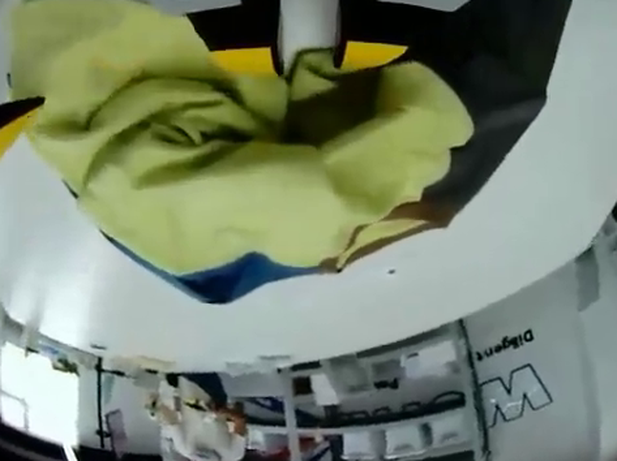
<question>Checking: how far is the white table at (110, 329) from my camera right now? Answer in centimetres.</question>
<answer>roughly 56.2 cm</answer>
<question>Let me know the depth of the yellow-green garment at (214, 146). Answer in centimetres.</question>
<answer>roughly 10.8 cm</answer>
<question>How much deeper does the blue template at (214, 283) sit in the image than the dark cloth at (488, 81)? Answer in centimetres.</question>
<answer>roughly 13.3 cm</answer>
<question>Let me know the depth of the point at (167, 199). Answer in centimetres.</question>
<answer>roughly 11.4 cm</answer>
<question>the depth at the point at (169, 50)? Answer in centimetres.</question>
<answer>roughly 9.8 cm</answer>
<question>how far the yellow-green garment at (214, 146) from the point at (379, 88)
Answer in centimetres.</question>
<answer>roughly 7.7 cm</answer>
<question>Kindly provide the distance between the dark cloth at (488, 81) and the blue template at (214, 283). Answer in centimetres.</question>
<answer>roughly 27.5 cm</answer>
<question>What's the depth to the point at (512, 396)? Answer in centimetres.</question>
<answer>roughly 150.3 cm</answer>
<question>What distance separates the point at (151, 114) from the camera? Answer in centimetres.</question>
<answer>roughly 10.4 cm</answer>
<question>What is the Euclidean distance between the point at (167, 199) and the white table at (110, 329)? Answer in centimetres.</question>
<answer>roughly 70.1 cm</answer>
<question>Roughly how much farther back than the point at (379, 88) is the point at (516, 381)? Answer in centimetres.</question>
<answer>roughly 142.6 cm</answer>
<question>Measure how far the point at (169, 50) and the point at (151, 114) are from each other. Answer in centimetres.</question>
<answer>roughly 3.3 cm</answer>
